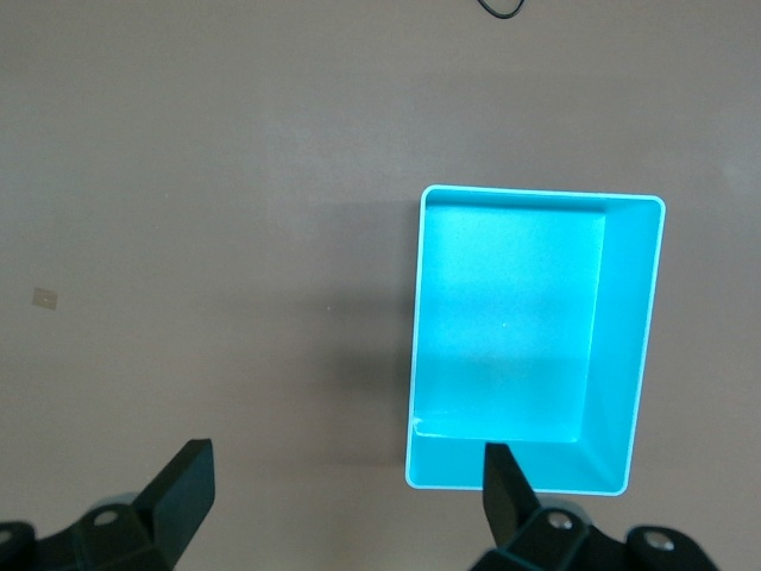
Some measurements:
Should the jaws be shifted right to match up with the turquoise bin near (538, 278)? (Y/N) Y
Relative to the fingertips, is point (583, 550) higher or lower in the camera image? lower
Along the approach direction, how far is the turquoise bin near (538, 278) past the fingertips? 39.4 cm
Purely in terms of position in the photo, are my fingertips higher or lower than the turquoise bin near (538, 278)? lower
